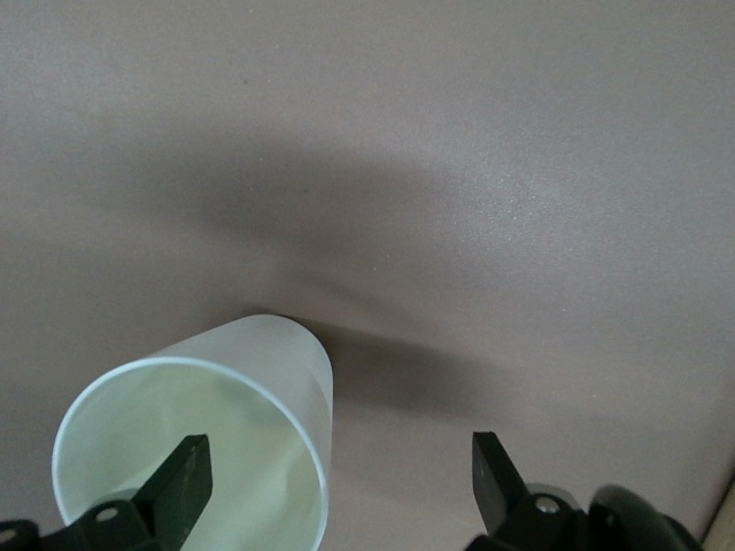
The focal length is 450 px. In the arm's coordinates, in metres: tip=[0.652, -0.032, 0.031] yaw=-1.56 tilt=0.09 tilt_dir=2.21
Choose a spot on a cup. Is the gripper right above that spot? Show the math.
Cup: at (267, 436)
Where the gripper would land: (341, 439)
Gap right in the image ≈ -0.036 m
Gap up in the image ≈ -0.015 m
Image right, in the arm's axes = (cos(yaw), sin(yaw)) = (cos(-1.56), sin(-1.56)) = (0.011, -1.000)
Image up, in the arm's axes = (-sin(yaw), cos(yaw)) = (1.000, 0.011)
Move = gap right * image right + gap up * image up = -0.036 * (0.011, -1.000) + (-0.015) * (1.000, 0.011) = (-0.015, 0.036) m
Goal = tip + move = (0.652, -0.032) + (-0.015, 0.036) = (0.637, 0.004) m
Length of the move = sqrt((-0.015)^2 + 0.036^2) = 0.039 m
Lined up (within 0.02 m)? 0.039 >= 0.02, so no
